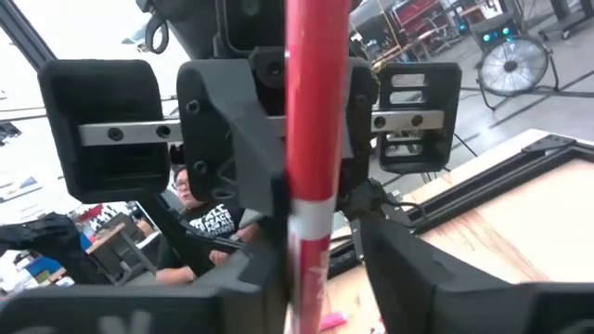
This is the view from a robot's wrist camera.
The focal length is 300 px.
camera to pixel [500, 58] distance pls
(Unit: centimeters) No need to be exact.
287
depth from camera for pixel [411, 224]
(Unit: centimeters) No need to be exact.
58
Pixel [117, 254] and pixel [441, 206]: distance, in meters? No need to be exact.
4.18
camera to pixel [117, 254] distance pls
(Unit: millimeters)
3751
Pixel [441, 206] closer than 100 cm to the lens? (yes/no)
yes
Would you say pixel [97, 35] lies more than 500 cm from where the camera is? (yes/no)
no
